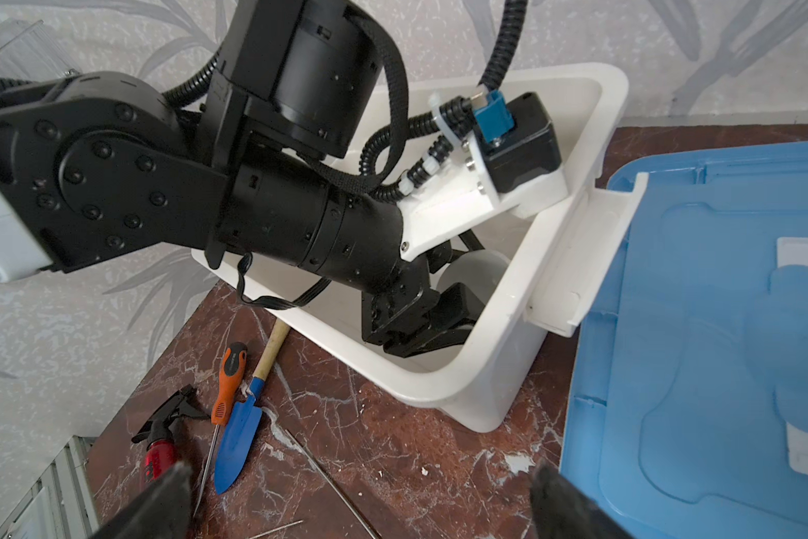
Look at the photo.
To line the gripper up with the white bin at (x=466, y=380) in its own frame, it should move 0.052 m right and 0.021 m down.
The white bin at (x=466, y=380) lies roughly 0.083 m from the fingertips.
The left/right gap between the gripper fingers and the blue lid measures 0.250 m right.
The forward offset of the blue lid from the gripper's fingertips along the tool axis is 0.113 m.
